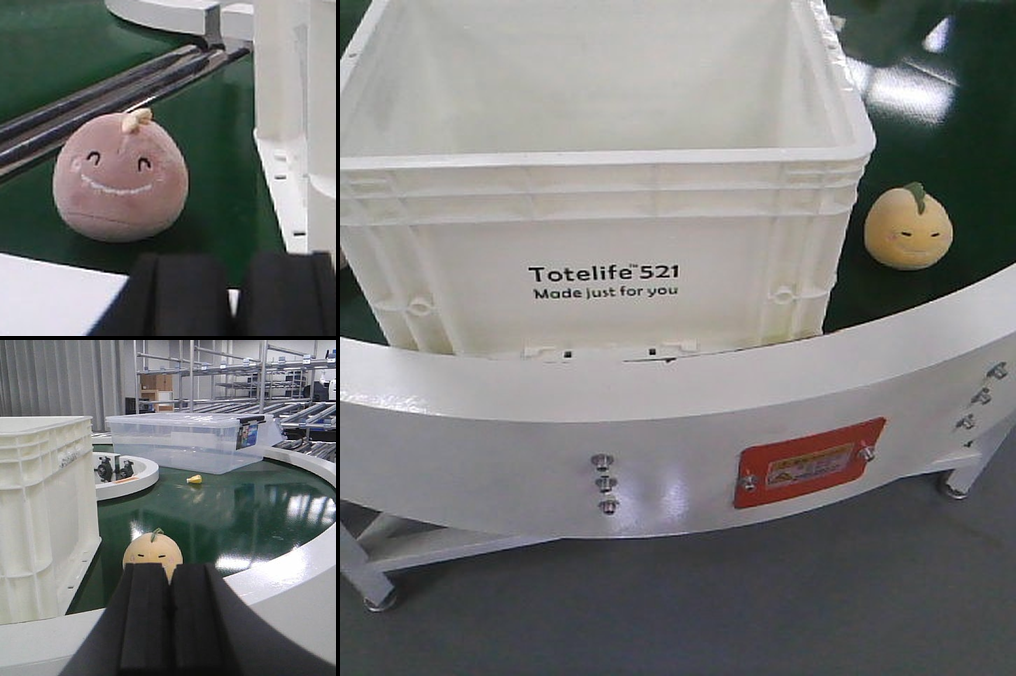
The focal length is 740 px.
Distance (the spot at pixel (312,192), the spot at pixel (184,293)) (inches): 9
distance between the spot at pixel (2,110) and the spot at pixel (266,116) (inches): 10
the spot at pixel (282,274) depth (inches): 4
nearer to lens (the spot at pixel (266,116) / the spot at pixel (312,192)): spot at pixel (312,192)
the spot at pixel (282,223)/the spot at pixel (27,123) farther from lens: spot at pixel (27,123)
